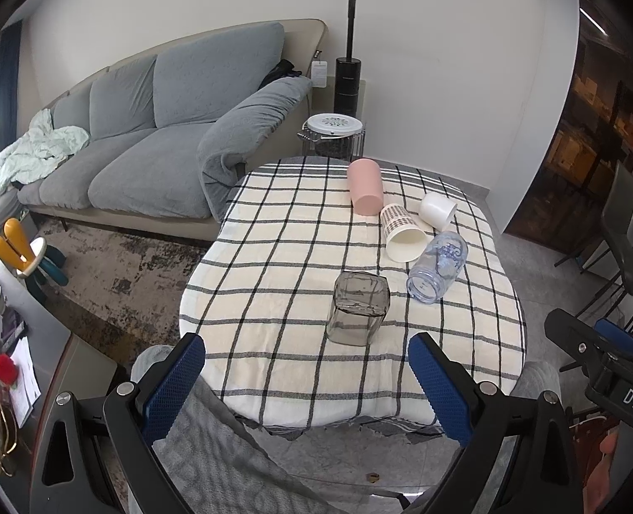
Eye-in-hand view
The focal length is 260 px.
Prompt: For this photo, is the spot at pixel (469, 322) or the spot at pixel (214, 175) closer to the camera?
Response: Pretty sure it's the spot at pixel (469, 322).

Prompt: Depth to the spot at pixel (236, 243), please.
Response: Maybe 43.4 centimeters.

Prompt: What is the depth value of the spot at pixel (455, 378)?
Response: The camera is 7.1 centimeters from the spot at pixel (455, 378).

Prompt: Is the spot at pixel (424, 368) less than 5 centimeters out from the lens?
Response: No

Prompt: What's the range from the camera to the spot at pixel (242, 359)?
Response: The camera is 30.5 centimeters from the spot at pixel (242, 359).

